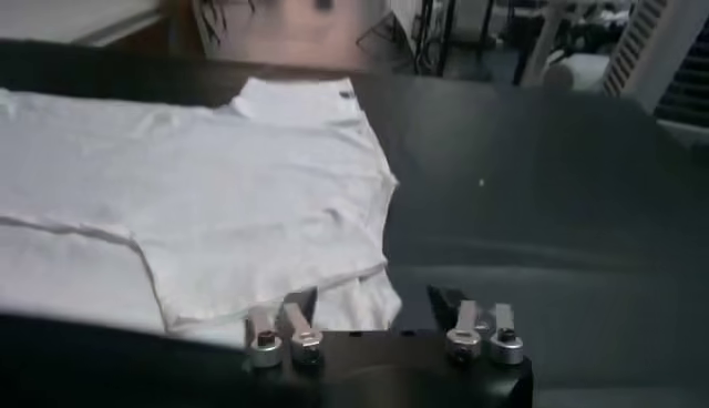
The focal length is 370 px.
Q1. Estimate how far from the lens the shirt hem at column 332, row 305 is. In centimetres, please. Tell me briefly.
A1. The shirt hem at column 332, row 305 sits about 29.7 cm away.

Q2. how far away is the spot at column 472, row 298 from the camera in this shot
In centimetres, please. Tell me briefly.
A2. It's roughly 31.5 cm from the lens.

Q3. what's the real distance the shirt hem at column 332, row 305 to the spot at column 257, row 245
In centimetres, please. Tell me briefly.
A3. Estimated: 9.6 cm.

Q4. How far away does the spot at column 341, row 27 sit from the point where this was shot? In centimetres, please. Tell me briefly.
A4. 372.8 cm from the camera.

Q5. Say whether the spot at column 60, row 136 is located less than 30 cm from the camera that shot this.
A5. Nope.

